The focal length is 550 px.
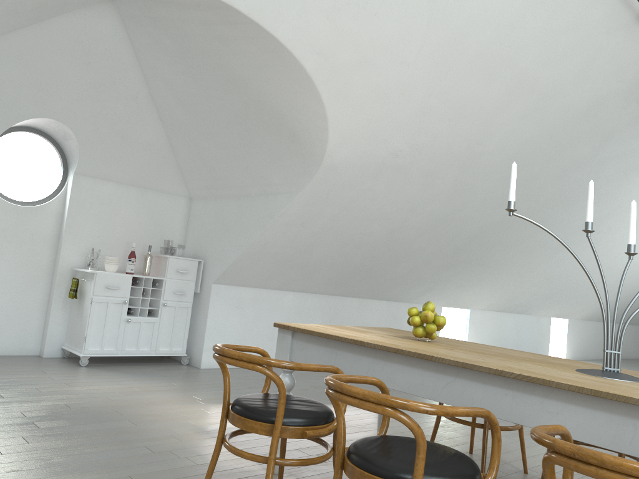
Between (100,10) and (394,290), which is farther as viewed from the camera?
(394,290)

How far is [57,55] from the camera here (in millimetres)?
4723

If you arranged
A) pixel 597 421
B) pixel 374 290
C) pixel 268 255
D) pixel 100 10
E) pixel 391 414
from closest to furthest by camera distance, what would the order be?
pixel 391 414, pixel 597 421, pixel 100 10, pixel 268 255, pixel 374 290

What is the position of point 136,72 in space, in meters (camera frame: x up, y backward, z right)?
(1.39, -5.13, -1.69)

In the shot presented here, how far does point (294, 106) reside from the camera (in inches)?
177

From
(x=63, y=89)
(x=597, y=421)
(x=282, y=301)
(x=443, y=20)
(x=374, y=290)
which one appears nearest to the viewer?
(x=597, y=421)

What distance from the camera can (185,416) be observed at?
393 centimetres

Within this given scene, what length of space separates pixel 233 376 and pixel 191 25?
3.43 m

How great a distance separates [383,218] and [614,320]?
12.5 feet

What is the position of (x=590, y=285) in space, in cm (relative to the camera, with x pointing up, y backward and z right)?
(-122, -1074, 525)

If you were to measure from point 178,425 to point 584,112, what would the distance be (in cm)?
480

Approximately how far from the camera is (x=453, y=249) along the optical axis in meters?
7.29

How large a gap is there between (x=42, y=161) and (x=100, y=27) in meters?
34.2

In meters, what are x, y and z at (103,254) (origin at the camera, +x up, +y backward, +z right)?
(-0.34, -5.91, -2.31)

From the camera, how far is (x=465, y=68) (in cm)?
450

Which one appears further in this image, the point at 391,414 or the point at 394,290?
the point at 394,290

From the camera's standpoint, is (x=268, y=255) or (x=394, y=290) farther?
(x=394, y=290)

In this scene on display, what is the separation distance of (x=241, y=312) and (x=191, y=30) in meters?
3.25

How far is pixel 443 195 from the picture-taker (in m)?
6.07

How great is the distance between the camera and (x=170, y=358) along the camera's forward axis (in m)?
6.35

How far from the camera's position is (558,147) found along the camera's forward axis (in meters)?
6.02

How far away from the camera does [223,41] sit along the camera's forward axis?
13.3 ft

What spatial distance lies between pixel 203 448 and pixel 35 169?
36.3 meters
